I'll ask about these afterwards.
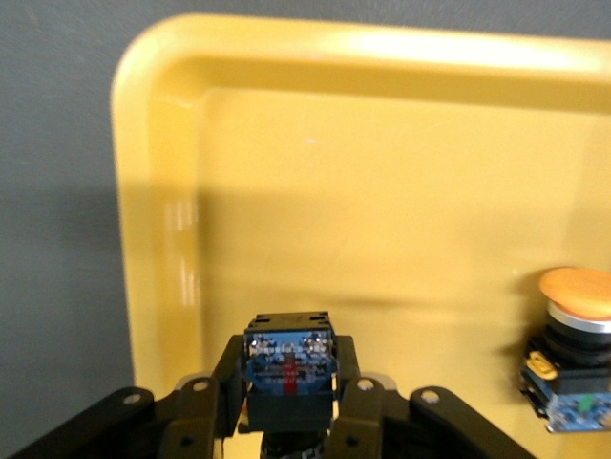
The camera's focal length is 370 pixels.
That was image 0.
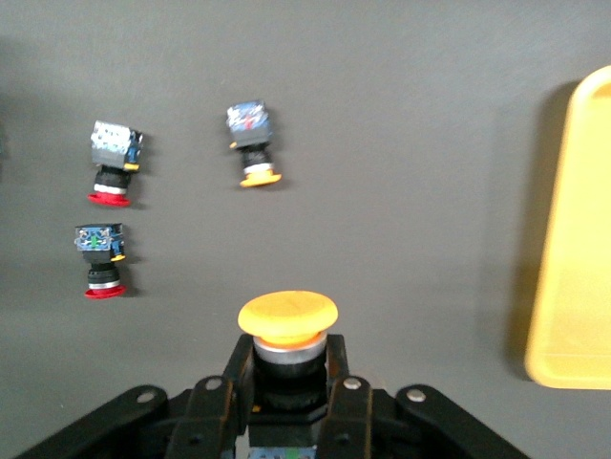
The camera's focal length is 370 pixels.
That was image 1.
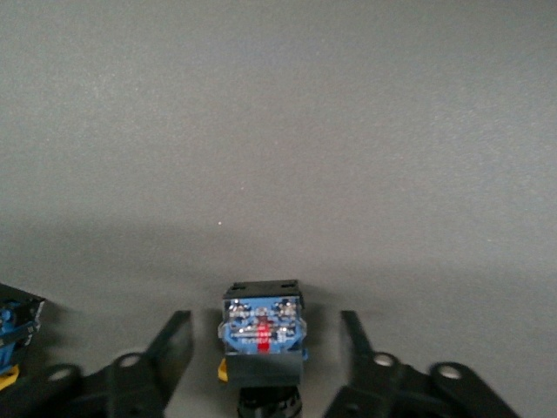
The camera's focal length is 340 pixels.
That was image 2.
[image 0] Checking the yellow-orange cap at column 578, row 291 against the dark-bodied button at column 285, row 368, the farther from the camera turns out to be the yellow-orange cap.
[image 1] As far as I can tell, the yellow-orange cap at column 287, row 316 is 134 mm from the camera.
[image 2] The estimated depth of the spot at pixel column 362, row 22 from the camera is 161 mm.
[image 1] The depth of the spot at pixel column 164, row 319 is 412 mm.
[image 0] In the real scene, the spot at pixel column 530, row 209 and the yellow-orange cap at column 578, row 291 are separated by 43 mm, point to point.
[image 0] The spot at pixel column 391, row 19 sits 163 mm from the camera.
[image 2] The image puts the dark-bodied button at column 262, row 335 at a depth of 142 mm.
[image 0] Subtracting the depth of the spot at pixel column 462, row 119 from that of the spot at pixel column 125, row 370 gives 46 mm.
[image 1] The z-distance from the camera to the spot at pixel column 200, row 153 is 378 mm.
